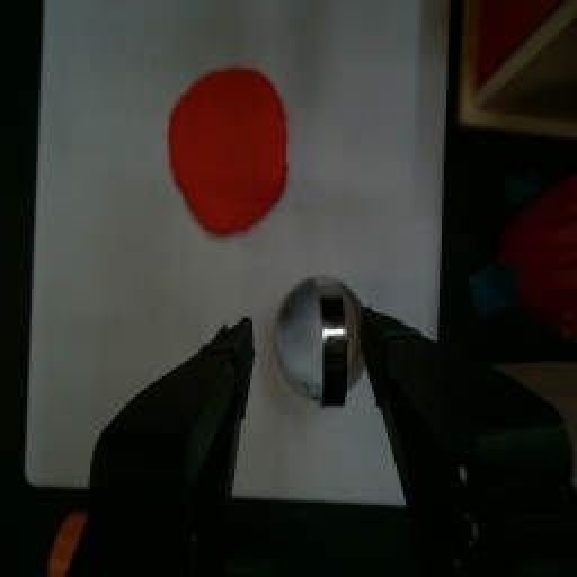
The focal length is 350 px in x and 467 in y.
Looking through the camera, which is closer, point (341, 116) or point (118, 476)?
point (118, 476)

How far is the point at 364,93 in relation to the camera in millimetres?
247

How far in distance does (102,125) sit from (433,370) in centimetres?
24.2

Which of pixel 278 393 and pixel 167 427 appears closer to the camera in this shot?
pixel 167 427

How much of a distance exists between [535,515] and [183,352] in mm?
208

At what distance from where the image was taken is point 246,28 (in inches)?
9.61

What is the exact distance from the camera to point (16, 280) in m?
0.23

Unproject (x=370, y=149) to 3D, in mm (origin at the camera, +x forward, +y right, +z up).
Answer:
(247, 59, 73)

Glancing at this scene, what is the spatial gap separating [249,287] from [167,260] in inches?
2.23

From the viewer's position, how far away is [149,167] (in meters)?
0.24

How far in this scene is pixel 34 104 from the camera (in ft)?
0.78

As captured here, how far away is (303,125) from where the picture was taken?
0.24 metres

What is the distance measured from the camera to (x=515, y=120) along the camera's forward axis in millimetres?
249

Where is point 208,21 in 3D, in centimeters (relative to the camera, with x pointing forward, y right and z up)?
(24.3, -5.4, 13.9)

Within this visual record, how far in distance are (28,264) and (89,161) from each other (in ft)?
0.22

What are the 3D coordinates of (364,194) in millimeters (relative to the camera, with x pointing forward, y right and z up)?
(246, 54, 49)

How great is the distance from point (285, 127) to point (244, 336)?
0.15m

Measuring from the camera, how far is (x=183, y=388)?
0.09 m

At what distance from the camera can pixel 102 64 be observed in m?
0.24

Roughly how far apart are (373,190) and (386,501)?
162mm
